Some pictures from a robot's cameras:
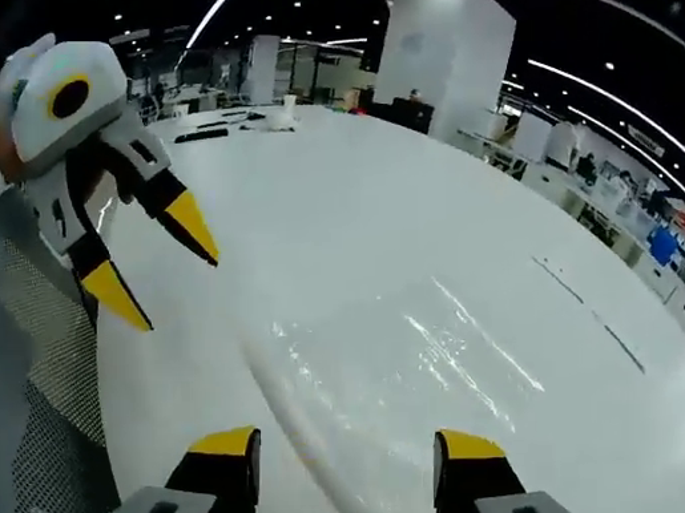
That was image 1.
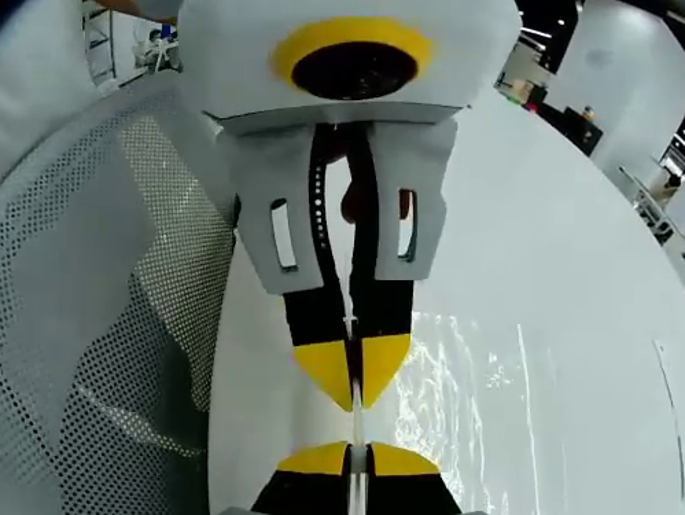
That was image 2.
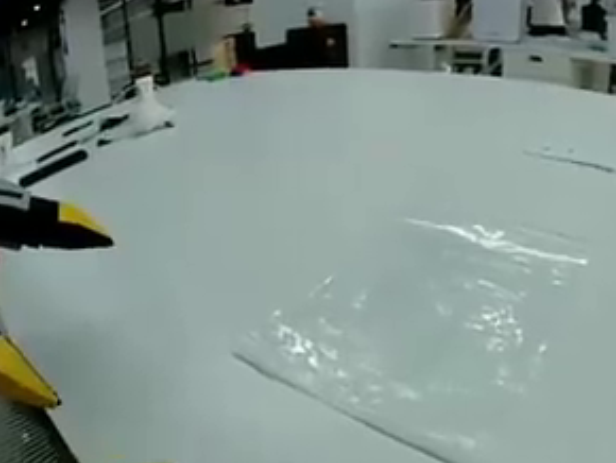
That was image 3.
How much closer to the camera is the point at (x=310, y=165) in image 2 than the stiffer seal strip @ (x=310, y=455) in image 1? 3.8 centimeters
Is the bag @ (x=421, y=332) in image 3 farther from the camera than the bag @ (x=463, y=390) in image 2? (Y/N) Y
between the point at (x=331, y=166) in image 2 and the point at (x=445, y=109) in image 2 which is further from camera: the point at (x=331, y=166) in image 2
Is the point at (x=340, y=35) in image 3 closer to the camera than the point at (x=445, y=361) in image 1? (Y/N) N
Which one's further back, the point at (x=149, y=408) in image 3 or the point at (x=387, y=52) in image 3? the point at (x=387, y=52) in image 3
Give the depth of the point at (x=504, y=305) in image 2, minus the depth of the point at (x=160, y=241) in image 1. -5.1 centimeters
